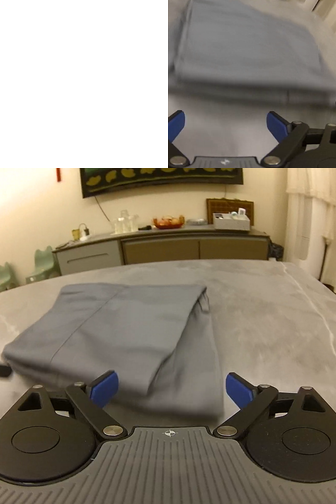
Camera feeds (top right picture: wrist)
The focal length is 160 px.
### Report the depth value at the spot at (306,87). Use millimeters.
210mm.

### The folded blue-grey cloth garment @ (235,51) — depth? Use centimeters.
20.0cm.

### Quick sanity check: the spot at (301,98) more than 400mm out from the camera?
No.

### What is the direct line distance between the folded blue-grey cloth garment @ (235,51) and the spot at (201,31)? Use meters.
0.058m.

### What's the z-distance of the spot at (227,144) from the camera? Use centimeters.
16.6cm.

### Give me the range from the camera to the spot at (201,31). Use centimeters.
20.2cm.

